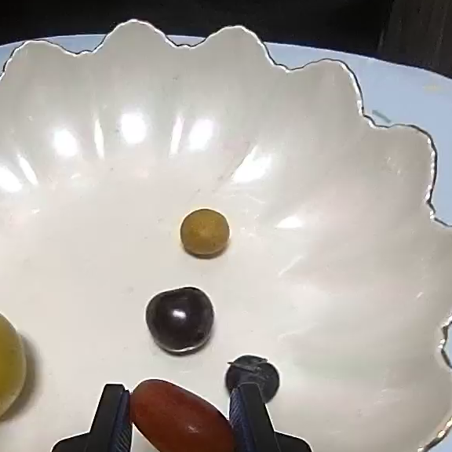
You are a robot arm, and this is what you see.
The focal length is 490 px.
Taking the dark round fruit near (179, 316) as reference, the white scalloped bowl near (39, 196) appears on the left side in the photo.
In the image, the white scalloped bowl near (39, 196) is, relative to the red oval fruit near (179, 422), on the left.
Pushing the red oval fruit near (179, 422) to the white scalloped bowl near (39, 196) moves it, in depth from the camera, farther
In image terms, the vertical direction the red oval fruit near (179, 422) must move to reach the white scalloped bowl near (39, 196) is up.
the on-screen vertical direction for getting the dark round fruit near (179, 316) to the red oval fruit near (179, 422) is down
the depth move for the dark round fruit near (179, 316) to reach the red oval fruit near (179, 422), relative to the camera, is closer
